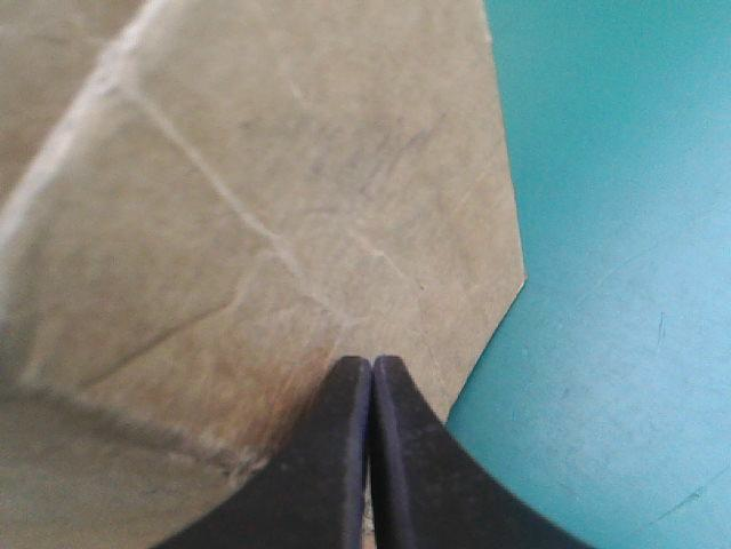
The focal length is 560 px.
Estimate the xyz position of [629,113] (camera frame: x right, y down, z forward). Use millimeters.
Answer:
(112, -56, 240)

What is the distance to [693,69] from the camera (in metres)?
0.237

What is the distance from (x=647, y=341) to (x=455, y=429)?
0.077 meters

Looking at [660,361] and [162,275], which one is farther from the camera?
[660,361]

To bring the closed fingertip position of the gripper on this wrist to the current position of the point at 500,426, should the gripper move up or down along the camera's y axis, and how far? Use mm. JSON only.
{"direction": "down", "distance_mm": 34}

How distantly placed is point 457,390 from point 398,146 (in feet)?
0.423

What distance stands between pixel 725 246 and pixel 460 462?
7.00 inches

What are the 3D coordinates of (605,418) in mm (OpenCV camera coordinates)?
(85, 60, 201)

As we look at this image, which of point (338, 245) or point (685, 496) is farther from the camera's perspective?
point (685, 496)

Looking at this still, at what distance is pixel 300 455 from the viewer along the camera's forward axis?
0.263ft

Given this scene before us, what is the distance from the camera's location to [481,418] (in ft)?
0.706

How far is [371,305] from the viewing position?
125 millimetres

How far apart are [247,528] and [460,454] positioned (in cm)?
3.4

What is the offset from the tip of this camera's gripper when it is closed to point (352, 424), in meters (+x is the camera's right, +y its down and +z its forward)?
(-0.003, -0.004, -0.034)

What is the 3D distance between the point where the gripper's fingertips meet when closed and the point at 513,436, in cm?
10.8

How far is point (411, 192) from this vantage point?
0.393ft

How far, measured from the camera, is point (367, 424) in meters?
0.097

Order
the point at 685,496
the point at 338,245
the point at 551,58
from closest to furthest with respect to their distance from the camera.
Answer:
the point at 338,245 → the point at 685,496 → the point at 551,58

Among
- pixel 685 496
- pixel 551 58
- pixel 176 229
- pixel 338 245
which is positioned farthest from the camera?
pixel 551 58

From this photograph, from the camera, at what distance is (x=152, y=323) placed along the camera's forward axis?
0.078 meters

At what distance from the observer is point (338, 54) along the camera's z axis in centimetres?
8.6

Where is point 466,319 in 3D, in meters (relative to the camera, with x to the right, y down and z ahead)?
(0.033, 0.023, 0.184)

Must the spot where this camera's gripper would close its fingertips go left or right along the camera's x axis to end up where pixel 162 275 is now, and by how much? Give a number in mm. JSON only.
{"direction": "left", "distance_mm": 29}

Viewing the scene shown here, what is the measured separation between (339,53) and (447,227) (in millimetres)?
65

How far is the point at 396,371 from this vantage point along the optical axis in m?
0.109

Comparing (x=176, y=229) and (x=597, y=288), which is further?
(x=597, y=288)
